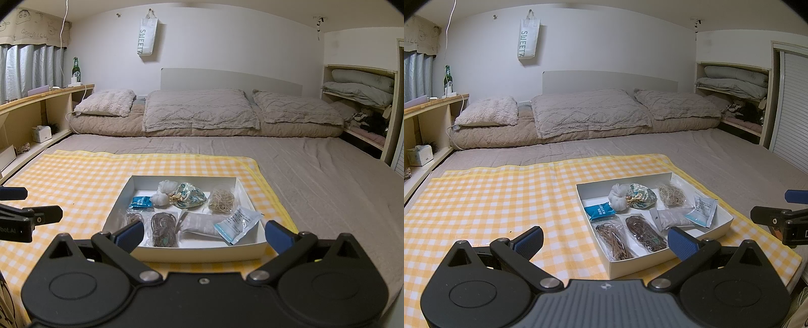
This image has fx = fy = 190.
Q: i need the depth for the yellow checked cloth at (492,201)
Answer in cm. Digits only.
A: 47.8
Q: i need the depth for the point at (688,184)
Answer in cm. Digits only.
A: 52.0
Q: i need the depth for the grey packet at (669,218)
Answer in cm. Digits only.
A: 40.9
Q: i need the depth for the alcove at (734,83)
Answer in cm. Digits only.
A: 106.7
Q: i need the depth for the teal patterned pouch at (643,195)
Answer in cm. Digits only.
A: 47.8
